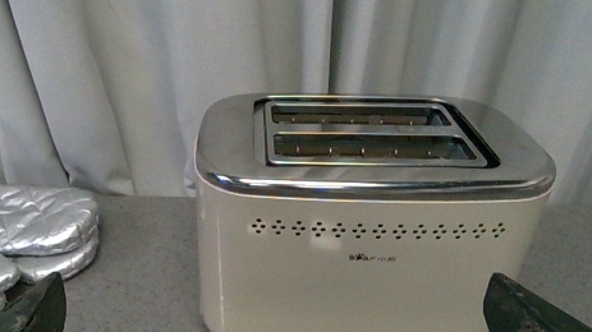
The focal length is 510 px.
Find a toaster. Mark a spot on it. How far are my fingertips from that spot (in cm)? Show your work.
Where the fingertips would meet: pixel (263, 286), depth ≈ 10.0 cm
Toaster: pixel (359, 217), depth ≈ 33.1 cm
Forward = object depth − fingertip depth = 33.1 − 10.0 = 23.1 cm
Right of the fingertips ≈ 8.1 cm
Down from the fingertips ≈ 0.7 cm
Straight-line distance = √(forward² + right² + down²) = √(23.1² + 8.1² + 0.7²) = 24.5 cm
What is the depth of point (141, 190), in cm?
64.6
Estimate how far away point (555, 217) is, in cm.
59.9
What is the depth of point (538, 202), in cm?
33.1
